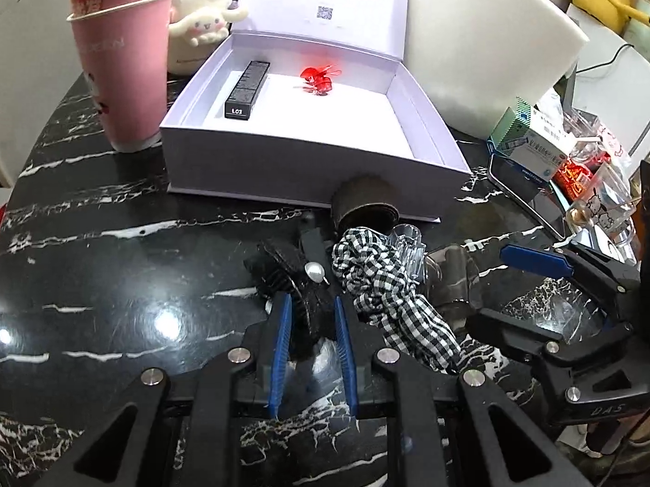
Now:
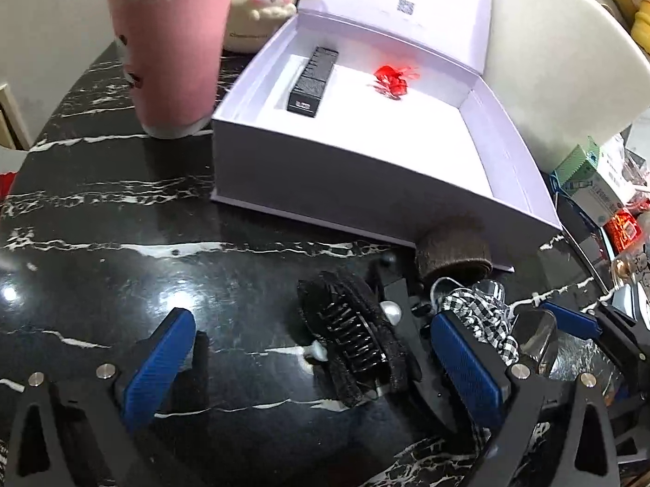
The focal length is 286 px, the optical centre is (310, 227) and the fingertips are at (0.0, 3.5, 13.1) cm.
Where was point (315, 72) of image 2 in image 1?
[247, 83]
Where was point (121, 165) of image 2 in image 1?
[97, 176]
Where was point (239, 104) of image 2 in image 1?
[183, 115]
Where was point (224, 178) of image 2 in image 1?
[175, 173]
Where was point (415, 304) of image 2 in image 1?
[329, 247]
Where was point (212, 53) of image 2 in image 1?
[159, 80]
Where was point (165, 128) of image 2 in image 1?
[129, 144]
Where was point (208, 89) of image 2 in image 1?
[159, 109]
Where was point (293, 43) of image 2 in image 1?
[230, 61]
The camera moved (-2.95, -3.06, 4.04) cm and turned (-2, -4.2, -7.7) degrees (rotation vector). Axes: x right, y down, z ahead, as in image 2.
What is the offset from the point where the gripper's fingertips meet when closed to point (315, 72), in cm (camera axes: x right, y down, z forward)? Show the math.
Same point in image 1: (247, 83)
Lens distortion: too large to triangulate
Estimated depth ~ 22.6 cm
Right of the camera ~ 0.5 cm
Down from the camera ~ -13.7 cm
Offset = (right, down, depth) - fingertips = (0.5, -13.7, 22.6) - (0.0, 3.5, 13.1) = (0.5, -17.2, 9.5) cm
Between the fingers? no
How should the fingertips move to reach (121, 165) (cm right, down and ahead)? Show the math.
Same point in image 1: (97, 176)
Lens distortion: too large to triangulate
Estimated depth ~ 16.1 cm
Right of the camera ~ -12.9 cm
Down from the camera ~ -4.2 cm
Offset = (right, down, depth) - fingertips = (-12.9, -4.2, 16.1) - (0.0, 3.5, 13.1) = (-12.9, -7.7, 3.0) cm
Between the fingers? no
